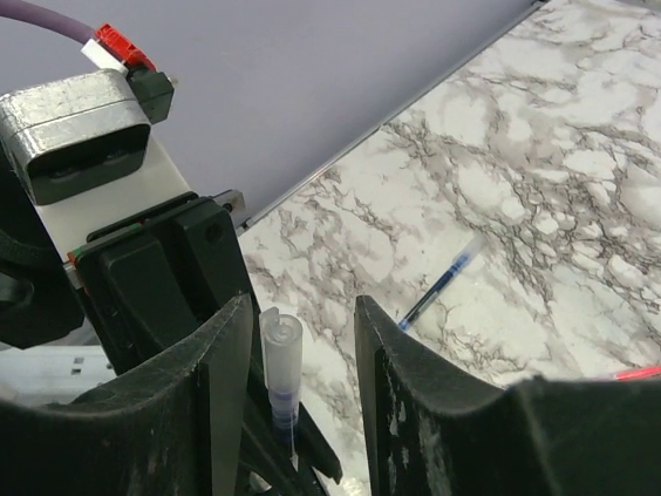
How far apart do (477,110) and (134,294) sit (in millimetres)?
596

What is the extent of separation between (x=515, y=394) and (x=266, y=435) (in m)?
0.16

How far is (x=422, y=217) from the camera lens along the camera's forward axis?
58.5cm

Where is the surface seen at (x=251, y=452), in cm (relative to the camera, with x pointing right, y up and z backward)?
(-3.1, -7.9, -17.7)

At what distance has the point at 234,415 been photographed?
11.5 cm

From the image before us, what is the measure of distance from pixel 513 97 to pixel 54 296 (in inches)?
23.86

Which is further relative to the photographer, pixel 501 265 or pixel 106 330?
pixel 501 265

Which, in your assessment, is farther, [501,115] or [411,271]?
[501,115]

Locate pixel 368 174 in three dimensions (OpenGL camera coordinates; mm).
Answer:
(54, 106, -660)

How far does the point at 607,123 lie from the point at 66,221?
60.1 cm

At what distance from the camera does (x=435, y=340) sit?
492 millimetres

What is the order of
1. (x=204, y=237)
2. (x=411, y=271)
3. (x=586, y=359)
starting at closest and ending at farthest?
(x=204, y=237), (x=586, y=359), (x=411, y=271)

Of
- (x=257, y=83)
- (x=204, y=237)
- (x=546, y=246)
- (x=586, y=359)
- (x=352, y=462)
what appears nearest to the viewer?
(x=204, y=237)

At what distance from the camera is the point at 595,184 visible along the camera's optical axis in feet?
1.71

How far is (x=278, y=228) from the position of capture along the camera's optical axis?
670 mm

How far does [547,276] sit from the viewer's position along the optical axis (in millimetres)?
485

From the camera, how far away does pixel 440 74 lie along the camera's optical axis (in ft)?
2.51

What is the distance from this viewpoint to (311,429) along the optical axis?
18.4 centimetres

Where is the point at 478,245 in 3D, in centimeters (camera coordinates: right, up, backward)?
(17.1, 0.3, -53.4)

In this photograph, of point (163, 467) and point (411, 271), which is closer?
point (163, 467)

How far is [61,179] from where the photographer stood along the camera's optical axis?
154mm

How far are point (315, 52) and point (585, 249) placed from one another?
1.382ft

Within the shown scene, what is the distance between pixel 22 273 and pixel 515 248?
46.2 centimetres
